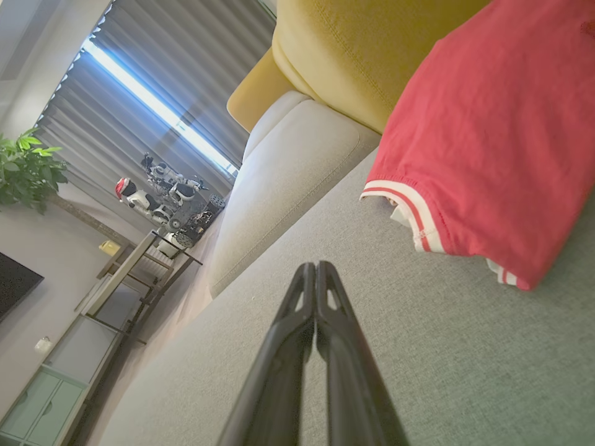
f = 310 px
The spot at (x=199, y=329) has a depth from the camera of forty-eight centimetres.
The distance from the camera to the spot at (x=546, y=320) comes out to fourteen centimetres.
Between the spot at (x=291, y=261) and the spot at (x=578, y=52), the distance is thirty centimetres.
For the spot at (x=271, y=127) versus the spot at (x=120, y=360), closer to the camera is the spot at (x=271, y=127).
